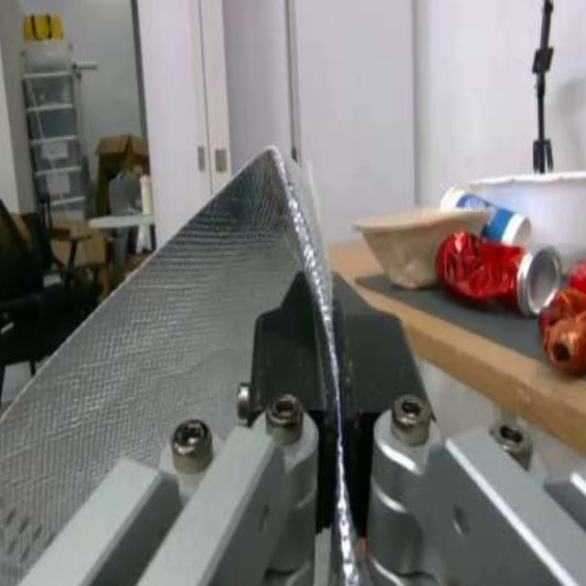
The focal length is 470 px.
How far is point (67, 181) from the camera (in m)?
3.962
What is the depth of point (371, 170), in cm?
148.3
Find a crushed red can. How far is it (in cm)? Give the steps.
Location: (482, 270)
Edge pixels: (436, 262), (560, 285)
Span in the image = sqrt((560 - 436)**2 + (285 - 262)**2) = 126 px
Actual span ~ 13.1 cm
Depth = focal length * actual span / span in the image = 470 * 13.1 / 126 = 48.9 cm
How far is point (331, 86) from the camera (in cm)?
141.1
